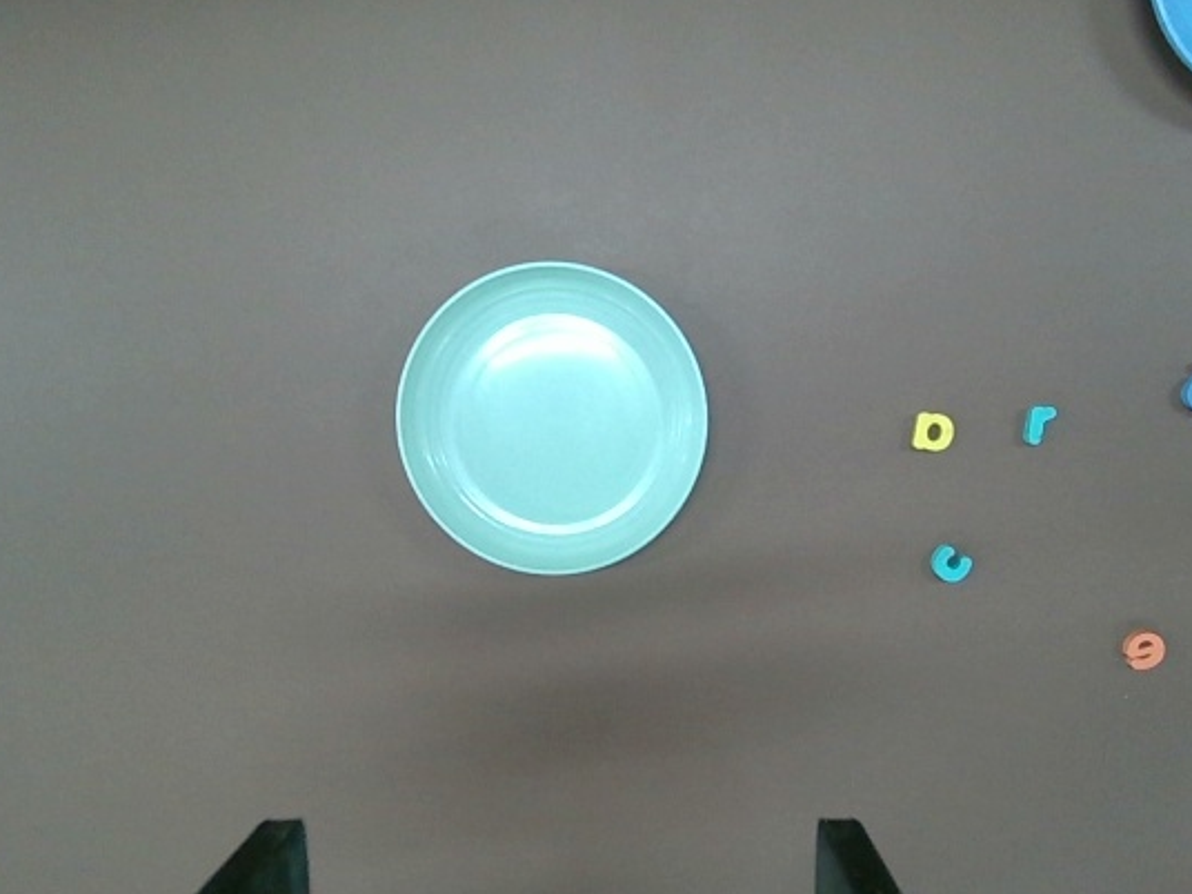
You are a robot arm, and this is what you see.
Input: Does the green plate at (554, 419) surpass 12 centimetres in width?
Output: Yes.
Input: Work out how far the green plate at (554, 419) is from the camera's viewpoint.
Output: 0.567 metres.
